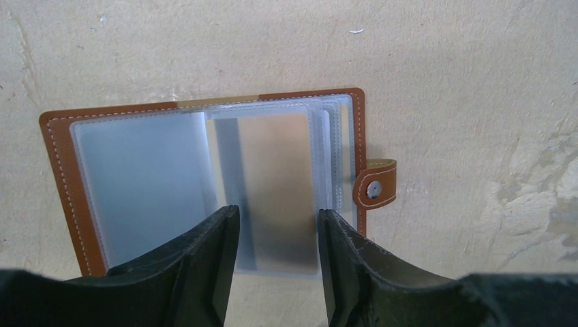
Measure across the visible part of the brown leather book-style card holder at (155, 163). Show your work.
Real size ≈ 19.3 cm
Edges: (62, 201), (395, 178)
Size in the image = √((395 − 62)² + (201 − 178)²) = 334 px
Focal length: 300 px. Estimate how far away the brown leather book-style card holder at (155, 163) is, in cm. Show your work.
Depth = focal length × real size ÷ size in the image = 300 × 19.3 ÷ 334 = 17.3 cm
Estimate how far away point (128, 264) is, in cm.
7.7
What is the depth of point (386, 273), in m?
0.070
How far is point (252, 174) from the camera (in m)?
0.170
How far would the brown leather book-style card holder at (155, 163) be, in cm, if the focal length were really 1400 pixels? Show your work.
Depth = focal length × real size ÷ size in the image = 1400 × 19.3 ÷ 334 = 80.9 cm
